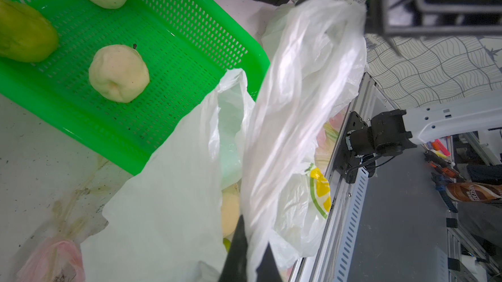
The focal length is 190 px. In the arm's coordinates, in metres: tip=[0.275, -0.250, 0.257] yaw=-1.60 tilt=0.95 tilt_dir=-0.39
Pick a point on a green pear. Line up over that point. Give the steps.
Green pear: pixel (35, 34)
Spot straight below the gripper: (180, 210)
Gap right in the image ≈ -0.201 m
Gap up in the image ≈ 0.185 m
Image right, in the arm's axes = (cos(yaw), sin(yaw)) = (cos(-1.60), sin(-1.60)) = (-0.029, -1.000)
Image up, in the arm's axes = (-sin(yaw), cos(yaw)) = (1.000, -0.029)
Move = gap right · image right + gap up · image up = -0.201 · (-0.029, -1.000) + 0.185 · (1.000, -0.029) = (0.191, 0.196) m
Target = tip + move = (0.275, -0.250) + (0.191, 0.196) = (0.466, -0.054) m
Distance to move = √(0.191² + 0.196²) = 0.274 m
Lined up before the move (within 0.02 m)? 0.274 ≥ 0.02, so no
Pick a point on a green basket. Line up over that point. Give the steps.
Green basket: pixel (192, 43)
Spot straight below the gripper: (180, 210)
Gap right in the image ≈ -0.018 m, ignoring height (the point only appears right of the landing spot because of the viewpoint)
Gap up in the image ≈ 0.278 m
Image right, in the arm's axes = (cos(yaw), sin(yaw)) = (cos(-1.60), sin(-1.60)) = (-0.029, -1.000)
Image up, in the arm's axes = (-sin(yaw), cos(yaw)) = (1.000, -0.029)
Move = gap right · image right + gap up · image up = -0.018 · (-0.029, -1.000) + 0.278 · (1.000, -0.029) = (0.279, 0.010) m
Target = tip + move = (0.275, -0.250) + (0.279, 0.010) = (0.554, -0.240) m
Distance to move = √(0.279² + 0.010²) = 0.279 m
Lined up before the move (within 0.02 m)? 0.279 ≥ 0.02, so no
